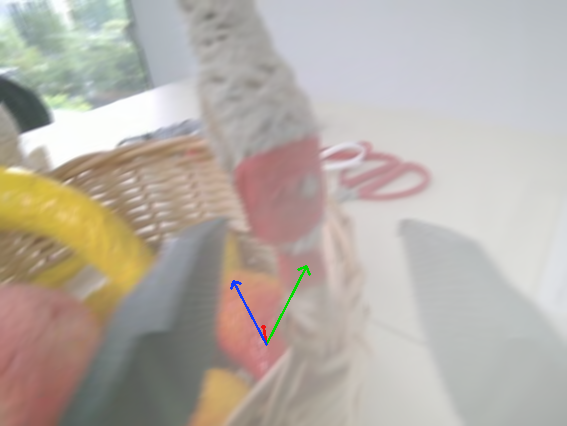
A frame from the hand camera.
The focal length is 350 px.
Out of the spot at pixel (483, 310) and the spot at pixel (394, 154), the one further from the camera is the spot at pixel (394, 154).
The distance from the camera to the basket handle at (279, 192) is 0.063 metres.
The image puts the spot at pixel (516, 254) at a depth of 0.254 metres.
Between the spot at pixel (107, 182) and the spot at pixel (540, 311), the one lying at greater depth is the spot at pixel (107, 182).
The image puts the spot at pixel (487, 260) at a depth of 0.072 metres.
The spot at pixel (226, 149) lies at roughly 0.067 metres from the camera.
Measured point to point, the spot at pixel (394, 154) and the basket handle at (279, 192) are 0.380 metres apart.
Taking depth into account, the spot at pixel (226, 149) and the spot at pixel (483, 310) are 0.057 metres apart.
